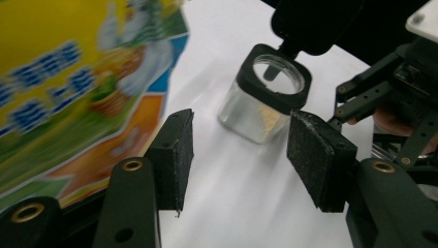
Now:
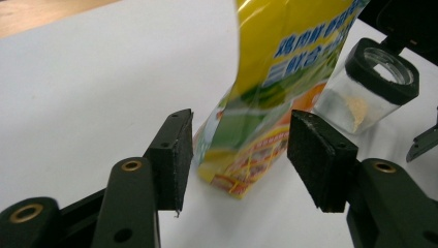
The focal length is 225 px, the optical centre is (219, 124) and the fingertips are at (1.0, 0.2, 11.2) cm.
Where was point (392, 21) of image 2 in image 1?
[284, 25]
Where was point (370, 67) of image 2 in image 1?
[256, 79]
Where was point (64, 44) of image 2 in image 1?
out of view
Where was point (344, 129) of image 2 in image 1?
[251, 139]
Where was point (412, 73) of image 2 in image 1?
[304, 80]
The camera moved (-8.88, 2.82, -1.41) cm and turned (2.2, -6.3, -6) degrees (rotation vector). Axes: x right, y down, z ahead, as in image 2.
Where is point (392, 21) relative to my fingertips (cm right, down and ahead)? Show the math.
Same point in image 1: (284, 25)
Lens distortion: small
With the camera's turn undone = (284, 25) rotated by (-2.2, 6.3, 6) degrees = (320, 40)
Parallax in x = 320 - 392 = -72 px
Pixels from centre = 320 - 219 = 101 px
Depth = (focal length × move right - pixels from centre × move ahead) / parallax = (225 × (-8.88) - 101 × (-1.41)) / (-72) = (-1998 - (-142.41)) / (-72) = -1855.59 / (-72) = 25.8 cm
Right of the camera ≈ 20.1 cm
Down from the camera ≈ -12.0 cm
Offset = (right, down, depth) - fingertips = (20.1, -12.0, 25.8) - (1.0, 0.2, 11.2) = (19.1, -12.2, 14.6) cm
Between the fingers? no
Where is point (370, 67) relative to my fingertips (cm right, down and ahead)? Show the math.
Same point in image 1: (256, 79)
Lens distortion: small
With the camera's turn undone = (256, 79) rotated by (-2.2, 6.3, 6) degrees = (286, 92)
Parallax in x = 286 - 370 = -84 px
Pixels from centre = 286 - 219 = 67 px
Depth = (focal length × move right - pixels from centre × move ahead) / parallax = (225 × (-8.88) - 67 × (-1.41)) / (-84) = (-1998 - (-94.47)) / (-84) = -1903.53 / (-84) = 22.7 cm
Right of the camera ≈ 15.4 cm
Down from the camera ≈ -5.8 cm
Offset = (right, down, depth) - fingertips = (15.4, -5.8, 22.7) - (1.0, 0.2, 11.2) = (14.4, -6.0, 11.5) cm
Between the fingers? no
